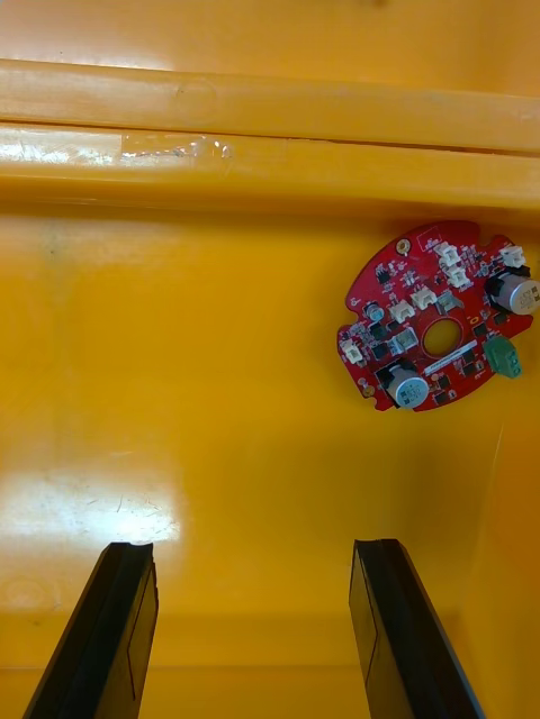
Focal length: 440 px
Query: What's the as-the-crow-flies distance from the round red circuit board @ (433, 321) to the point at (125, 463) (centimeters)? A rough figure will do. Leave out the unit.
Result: 17
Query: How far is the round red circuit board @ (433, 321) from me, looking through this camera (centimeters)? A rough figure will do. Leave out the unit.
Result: 20
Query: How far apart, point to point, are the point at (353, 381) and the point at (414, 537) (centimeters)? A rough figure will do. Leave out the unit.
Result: 10
